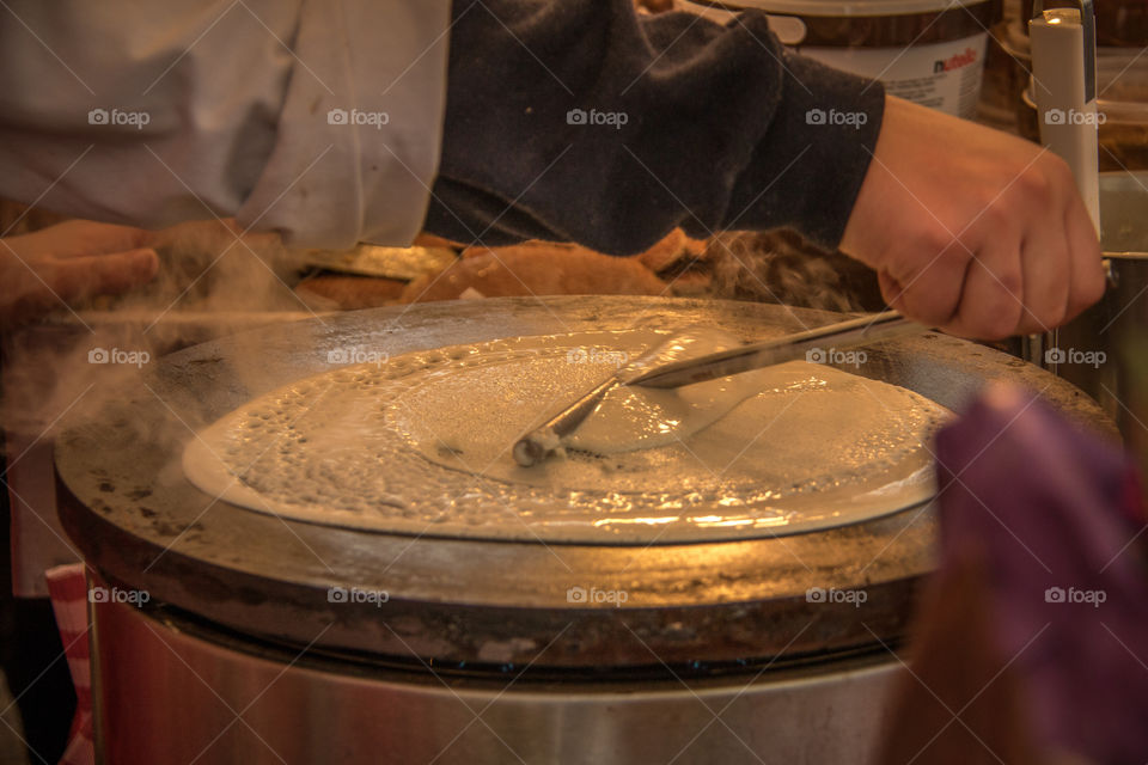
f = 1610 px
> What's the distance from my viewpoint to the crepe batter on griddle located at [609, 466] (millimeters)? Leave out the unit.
649
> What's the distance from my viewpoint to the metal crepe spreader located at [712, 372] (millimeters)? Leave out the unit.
674
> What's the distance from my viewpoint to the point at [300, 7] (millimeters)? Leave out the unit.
582
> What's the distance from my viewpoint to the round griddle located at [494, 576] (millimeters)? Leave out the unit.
560
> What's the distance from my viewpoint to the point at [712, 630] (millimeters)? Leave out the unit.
539
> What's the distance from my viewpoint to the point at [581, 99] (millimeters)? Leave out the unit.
606
